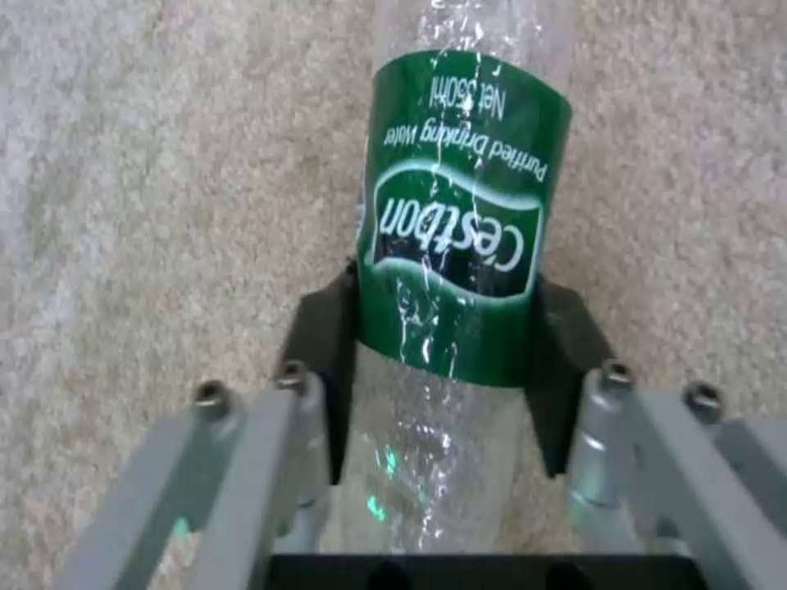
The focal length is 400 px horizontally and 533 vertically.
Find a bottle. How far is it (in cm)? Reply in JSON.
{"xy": [468, 125], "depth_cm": 9.3}
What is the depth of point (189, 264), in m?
0.160
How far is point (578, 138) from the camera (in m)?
0.136
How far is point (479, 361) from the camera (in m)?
0.100
